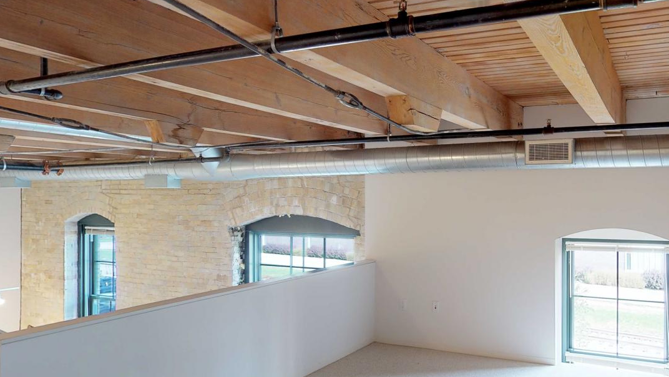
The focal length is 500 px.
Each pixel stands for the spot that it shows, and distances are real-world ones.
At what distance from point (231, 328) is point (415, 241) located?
2250 mm

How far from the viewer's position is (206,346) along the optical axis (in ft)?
12.8

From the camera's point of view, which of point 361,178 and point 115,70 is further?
point 361,178

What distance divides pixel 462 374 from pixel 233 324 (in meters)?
2.10

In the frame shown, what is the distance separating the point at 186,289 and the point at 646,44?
6.51m

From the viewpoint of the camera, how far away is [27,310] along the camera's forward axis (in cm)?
891

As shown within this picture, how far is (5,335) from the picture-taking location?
2957mm

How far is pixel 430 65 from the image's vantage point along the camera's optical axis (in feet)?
9.19

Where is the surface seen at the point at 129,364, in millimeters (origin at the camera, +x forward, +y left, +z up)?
(3421, 1236, -1149)

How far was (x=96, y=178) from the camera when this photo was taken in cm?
658

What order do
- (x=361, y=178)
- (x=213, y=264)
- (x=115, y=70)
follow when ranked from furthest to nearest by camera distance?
(x=213, y=264) > (x=361, y=178) > (x=115, y=70)

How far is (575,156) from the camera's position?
3658mm

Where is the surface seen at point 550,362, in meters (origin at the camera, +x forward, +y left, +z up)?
(4.44, -2.16, -1.74)

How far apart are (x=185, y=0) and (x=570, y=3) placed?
3.41ft

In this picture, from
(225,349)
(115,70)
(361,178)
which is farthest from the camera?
(361,178)

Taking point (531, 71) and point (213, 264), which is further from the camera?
point (213, 264)

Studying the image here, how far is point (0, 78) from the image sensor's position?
9.42 ft

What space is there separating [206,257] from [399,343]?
3020mm

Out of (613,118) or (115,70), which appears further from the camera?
(613,118)

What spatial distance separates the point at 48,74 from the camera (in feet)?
8.58

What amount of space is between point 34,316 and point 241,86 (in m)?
7.81

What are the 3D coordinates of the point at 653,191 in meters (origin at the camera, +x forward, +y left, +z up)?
(4.01, -2.87, -0.01)

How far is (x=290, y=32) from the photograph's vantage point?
1.84 metres
